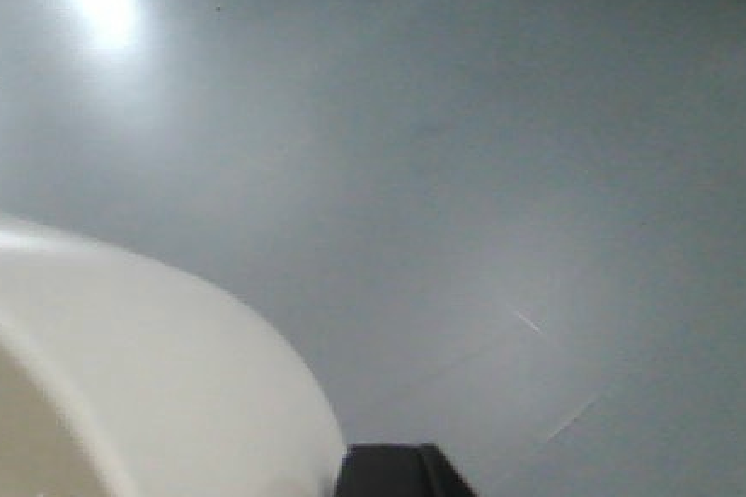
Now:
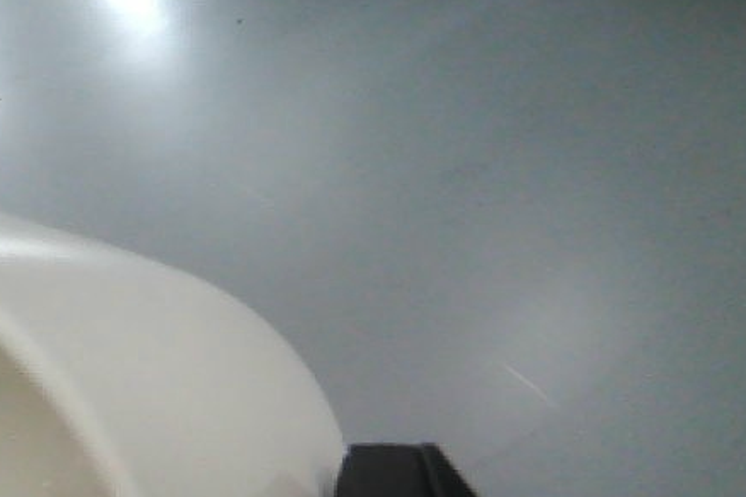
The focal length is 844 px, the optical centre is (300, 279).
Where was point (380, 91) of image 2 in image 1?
[351, 66]
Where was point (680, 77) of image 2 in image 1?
[626, 45]
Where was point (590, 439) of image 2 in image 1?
[556, 350]
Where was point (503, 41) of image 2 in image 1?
[463, 20]
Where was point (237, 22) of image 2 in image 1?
[212, 11]
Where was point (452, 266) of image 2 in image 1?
[425, 213]
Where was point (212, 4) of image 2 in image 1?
out of view
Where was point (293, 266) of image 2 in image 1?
[279, 220]
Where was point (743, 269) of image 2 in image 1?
[686, 204]
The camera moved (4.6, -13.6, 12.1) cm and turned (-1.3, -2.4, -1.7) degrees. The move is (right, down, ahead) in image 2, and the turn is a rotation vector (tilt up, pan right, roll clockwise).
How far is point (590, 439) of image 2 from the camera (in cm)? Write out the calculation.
Match in image 1: (556, 350)
Lens distortion: small
Without the rotation = (556, 350) rotated by (1.3, 2.4, 1.7) degrees = (593, 340)
Shift in y = 340 - 439 = -99 px
Pixels from centre = 340 - 279 = 61 px
Depth = (focal length · move down - pixels from centre · move ahead) / shift = (844 · (-13.6) - 61 · 12.1) / (-99) = (-11478.4 - 738.1) / (-99) = -12216.5 / (-99) = 123.4 cm
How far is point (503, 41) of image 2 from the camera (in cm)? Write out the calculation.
Match in image 1: (463, 20)
Lens distortion: small
Without the rotation = (463, 20) rotated by (1.3, 2.4, 1.7) degrees = (509, 2)
Shift in y = 2 - 41 = -39 px
Pixels from centre = 2 - 279 = -277 px
Depth = (focal length · move down - pixels from centre · move ahead) / shift = (844 · (-13.6) - (-277) · 12.1) / (-39) = (-11478.4 - (-3351.7)) / (-39) = -8126.7 / (-39) = 208.4 cm
